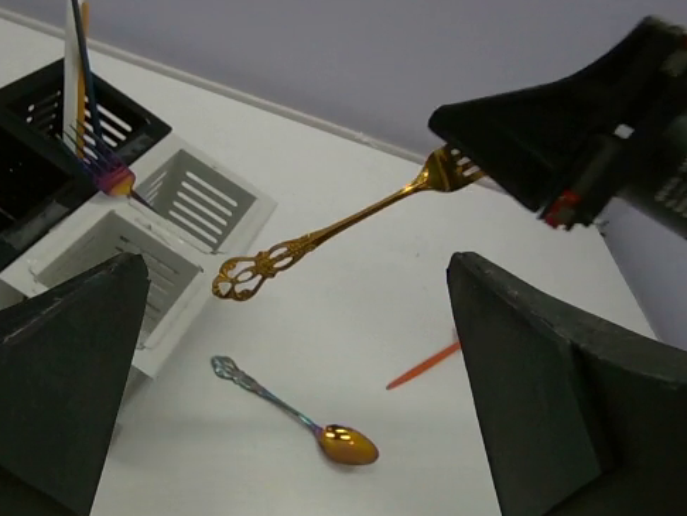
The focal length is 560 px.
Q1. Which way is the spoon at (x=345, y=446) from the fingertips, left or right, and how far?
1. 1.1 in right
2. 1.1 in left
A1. 1. 1.1 in right

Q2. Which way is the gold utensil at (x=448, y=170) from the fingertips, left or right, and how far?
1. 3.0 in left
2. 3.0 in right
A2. 2. 3.0 in right

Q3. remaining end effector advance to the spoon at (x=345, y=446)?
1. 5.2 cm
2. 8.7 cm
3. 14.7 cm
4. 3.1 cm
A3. 1. 5.2 cm

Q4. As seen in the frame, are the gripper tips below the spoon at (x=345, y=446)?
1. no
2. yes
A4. 1. no

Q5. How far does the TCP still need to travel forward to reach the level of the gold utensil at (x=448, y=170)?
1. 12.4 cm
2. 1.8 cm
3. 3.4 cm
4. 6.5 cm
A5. 1. 12.4 cm

